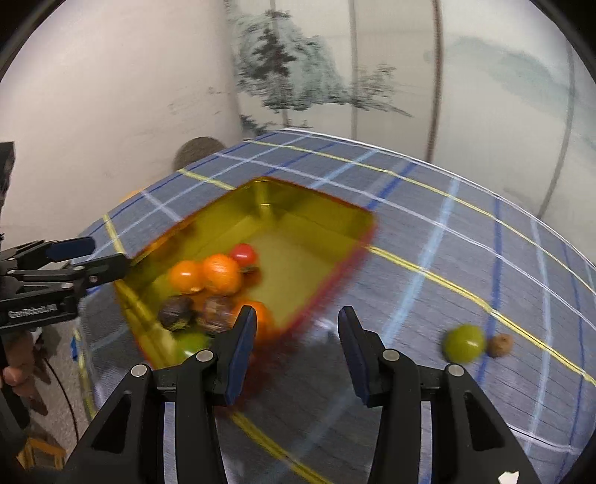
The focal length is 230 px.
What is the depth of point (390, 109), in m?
0.77
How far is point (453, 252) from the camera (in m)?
0.24
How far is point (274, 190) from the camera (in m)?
0.30
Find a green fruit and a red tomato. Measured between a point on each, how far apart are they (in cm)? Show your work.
Green fruit: at (464, 343), depth ≈ 13.3 cm
Red tomato: at (243, 252), depth ≈ 22.7 cm
Offset across the image ≈ 19.8 cm
Depth offset = 22.7 - 13.3 = 9.4 cm
Distance = sqrt(offset across the image^2 + depth offset^2) = sqrt(19.8^2 + 9.4^2) = 21.9 cm
